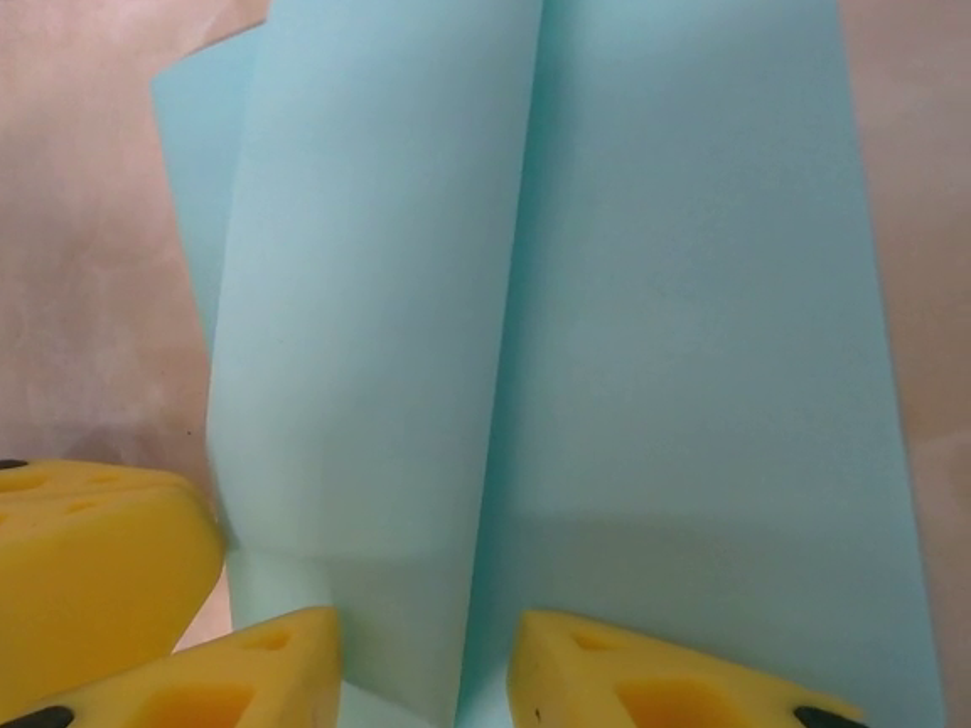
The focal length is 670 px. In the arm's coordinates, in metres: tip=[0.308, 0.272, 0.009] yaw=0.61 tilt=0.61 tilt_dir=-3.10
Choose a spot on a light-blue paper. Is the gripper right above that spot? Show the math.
Light-blue paper: pixel (621, 154)
Going straight down, the gripper lands at: (436, 638)
Offset right in the picture ≈ 0.023 m
Offset up in the picture ≈ 0.064 m
Picture right, in the arm's axes = (cos(yaw), sin(yaw)) = (cos(0.61), sin(0.61)) = (0.820, 0.573)
Picture up, in the arm's axes = (-sin(yaw), cos(yaw)) = (-0.573, 0.820)
Move = offset right × picture right + offset up × picture up = 0.023 × (0.820, 0.573) + 0.064 × (-0.573, 0.820) = (-0.018, 0.066) m
Target = tip + move = (0.308, 0.272) + (-0.018, 0.066) = (0.290, 0.338) m
Distance to move = √((-0.018)² + 0.066²) = 0.068 m
Lined up (within 0.02 m)? 0.068 ≥ 0.02, so no
